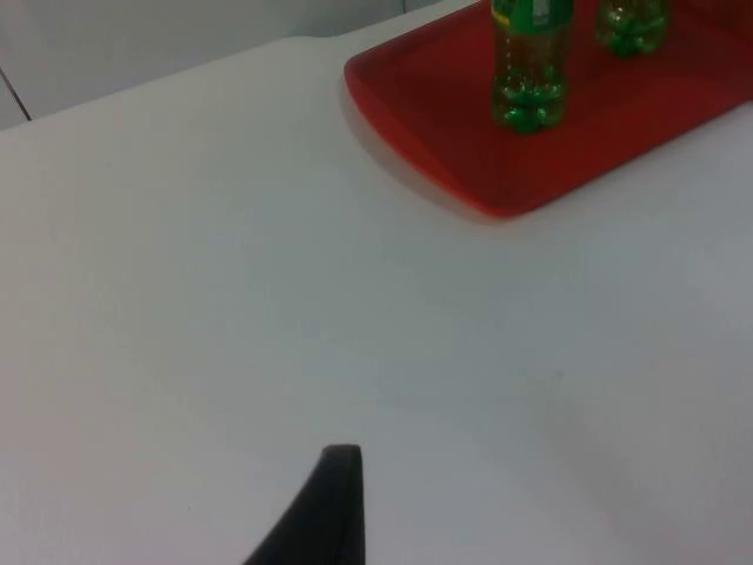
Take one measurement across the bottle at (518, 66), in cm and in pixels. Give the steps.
Real size: about 5.2 cm
Endpoints: (495, 66), (562, 66)
Size in the image = 562 - 495 = 67 px
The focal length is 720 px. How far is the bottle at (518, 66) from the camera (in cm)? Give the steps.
Depth = focal length * real size / size in the image = 720 * 5.2 / 67 = 55.9 cm
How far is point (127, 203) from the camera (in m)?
0.609
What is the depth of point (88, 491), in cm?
44.1
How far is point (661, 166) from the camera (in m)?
0.568
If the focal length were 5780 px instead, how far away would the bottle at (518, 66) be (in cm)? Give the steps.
Depth = focal length * real size / size in the image = 5780 * 5.2 / 67 = 448.6 cm
